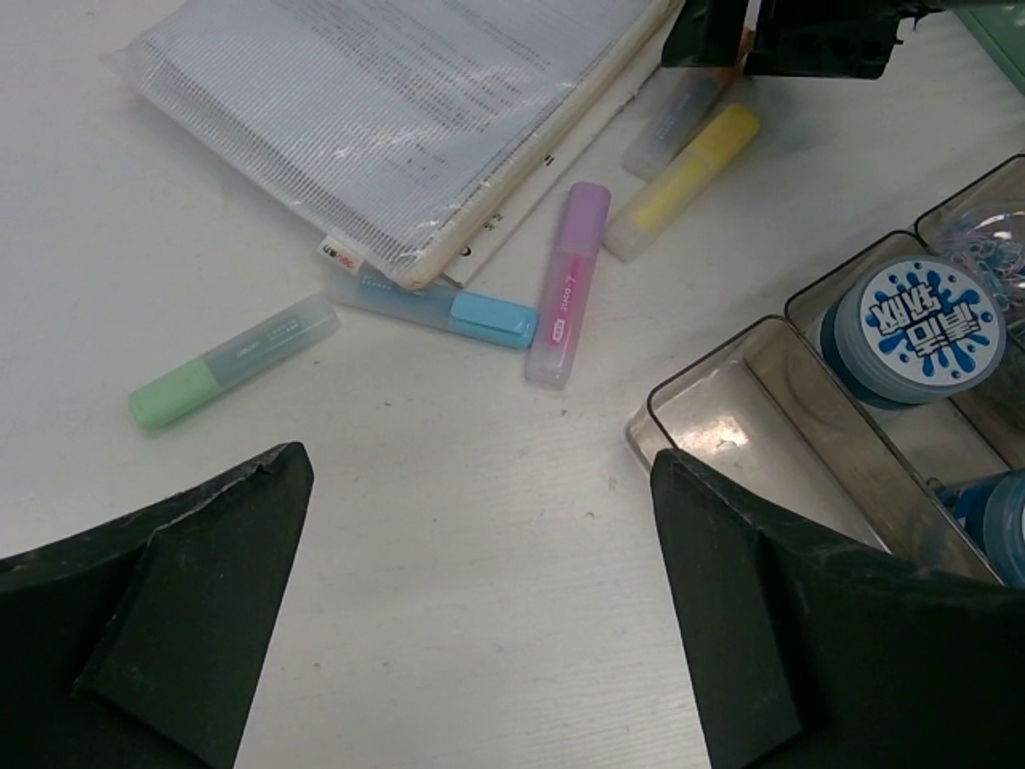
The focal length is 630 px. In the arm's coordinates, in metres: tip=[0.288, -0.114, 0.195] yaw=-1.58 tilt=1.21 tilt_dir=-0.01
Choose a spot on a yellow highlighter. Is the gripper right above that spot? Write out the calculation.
Yellow highlighter: pixel (638, 225)
Where the gripper would land: (491, 538)
Gap right in the picture ≈ 0.082 m
Gap up in the picture ≈ 0.175 m
Picture right, in the arm's axes = (cos(yaw), sin(yaw)) = (cos(-1.58), sin(-1.58)) = (-0.009, -1.000)
Picture up, in the arm's axes = (-sin(yaw), cos(yaw)) = (1.000, -0.009)
Move = gap right × picture right + gap up × picture up = 0.082 × (-0.009, -1.000) + 0.175 × (1.000, -0.009) = (0.174, -0.084) m
Target = tip + move = (0.288, -0.114) + (0.174, -0.084) = (0.462, -0.198) m
Distance to move = √(0.174² + (-0.084)²) = 0.193 m
Lined up (within 0.02 m)? 0.193 ≥ 0.02, so no
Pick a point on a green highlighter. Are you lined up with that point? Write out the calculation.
Green highlighter: pixel (308, 321)
Where the gripper would land: (491, 538)
Gap right in the picture ≈ -0.104 m
Gap up in the picture ≈ 0.118 m
Picture right, in the arm's axes = (cos(yaw), sin(yaw)) = (cos(-1.58), sin(-1.58)) = (-0.009, -1.000)
Picture up, in the arm's axes = (-sin(yaw), cos(yaw)) = (1.000, -0.009)
Move = gap right × picture right + gap up × picture up = -0.104 × (-0.009, -1.000) + 0.118 × (1.000, -0.009) = (0.119, 0.103) m
Target = tip + move = (0.288, -0.114) + (0.119, 0.103) = (0.407, -0.011) m
Distance to move = √(0.119² + 0.103²) = 0.157 m
Lined up (within 0.02 m)? 0.157 ≥ 0.02, so no
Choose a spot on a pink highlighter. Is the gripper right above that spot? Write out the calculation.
Pink highlighter: pixel (574, 257)
Where the gripper would land: (491, 538)
Gap right in the picture ≈ 0.045 m
Gap up in the picture ≈ 0.150 m
Picture right, in the arm's axes = (cos(yaw), sin(yaw)) = (cos(-1.58), sin(-1.58)) = (-0.009, -1.000)
Picture up, in the arm's axes = (-sin(yaw), cos(yaw)) = (1.000, -0.009)
Move = gap right × picture right + gap up × picture up = 0.045 × (-0.009, -1.000) + 0.150 × (1.000, -0.009) = (0.150, -0.046) m
Target = tip + move = (0.288, -0.114) + (0.150, -0.046) = (0.438, -0.160) m
Distance to move = √(0.150² + (-0.046)²) = 0.157 m
Lined up (within 0.02 m)? 0.157 ≥ 0.02, so no
